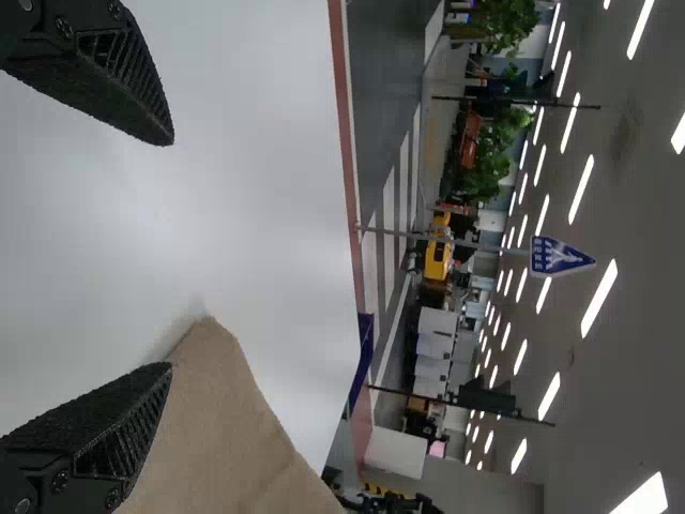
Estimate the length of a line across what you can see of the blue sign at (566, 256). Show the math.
Real size ≈ 46.4 cm
Edge pixels: (530, 256), (590, 256)
Size in the image = 590 - 530 = 60 px
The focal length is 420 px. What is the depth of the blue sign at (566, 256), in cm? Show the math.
Depth = focal length · real size / size in the image = 420 · 46.4 / 60 = 324.8 cm
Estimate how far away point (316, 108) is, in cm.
54.6
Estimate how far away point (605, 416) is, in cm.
447.3
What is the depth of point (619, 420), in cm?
414.8
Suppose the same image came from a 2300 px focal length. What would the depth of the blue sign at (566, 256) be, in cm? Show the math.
Depth = focal length · real size / size in the image = 2300 · 46.4 / 60 = 1778.7 cm
